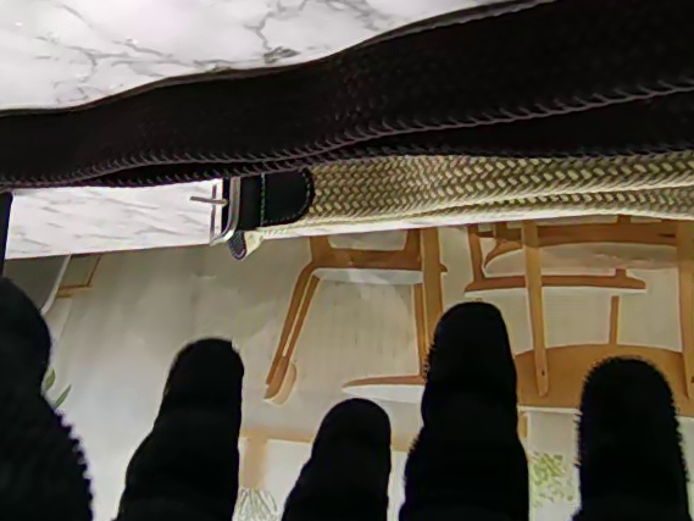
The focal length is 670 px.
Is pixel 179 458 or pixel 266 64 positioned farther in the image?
pixel 266 64

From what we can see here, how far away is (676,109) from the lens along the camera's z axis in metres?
0.20

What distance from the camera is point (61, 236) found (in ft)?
1.93

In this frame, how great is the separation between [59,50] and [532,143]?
0.537 ft

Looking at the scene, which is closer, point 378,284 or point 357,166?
point 357,166

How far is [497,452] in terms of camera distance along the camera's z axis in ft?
0.43

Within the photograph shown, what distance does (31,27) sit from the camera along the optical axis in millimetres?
208

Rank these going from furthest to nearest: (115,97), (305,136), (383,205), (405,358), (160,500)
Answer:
(405,358) → (383,205) → (115,97) → (305,136) → (160,500)

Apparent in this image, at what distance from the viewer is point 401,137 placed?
0.22 metres

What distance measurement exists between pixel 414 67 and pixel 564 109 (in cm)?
4.5

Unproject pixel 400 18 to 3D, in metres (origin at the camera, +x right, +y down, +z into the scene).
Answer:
(0.016, -0.072, 0.200)

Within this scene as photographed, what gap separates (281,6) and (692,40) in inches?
4.24

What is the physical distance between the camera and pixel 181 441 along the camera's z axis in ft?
0.40

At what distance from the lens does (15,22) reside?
20.4 cm

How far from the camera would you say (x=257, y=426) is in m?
0.70

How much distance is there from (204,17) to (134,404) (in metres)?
0.65

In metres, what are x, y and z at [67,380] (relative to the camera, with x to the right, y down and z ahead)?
(-0.353, 0.151, 0.820)

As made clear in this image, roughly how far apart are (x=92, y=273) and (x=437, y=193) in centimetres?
67.6

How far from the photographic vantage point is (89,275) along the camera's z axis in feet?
2.81

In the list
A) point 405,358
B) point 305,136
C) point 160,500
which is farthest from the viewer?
point 405,358

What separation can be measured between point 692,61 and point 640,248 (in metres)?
0.49

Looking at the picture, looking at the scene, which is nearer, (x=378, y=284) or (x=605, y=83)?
(x=605, y=83)

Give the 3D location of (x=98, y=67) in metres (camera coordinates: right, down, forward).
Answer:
(-0.092, -0.071, 0.237)
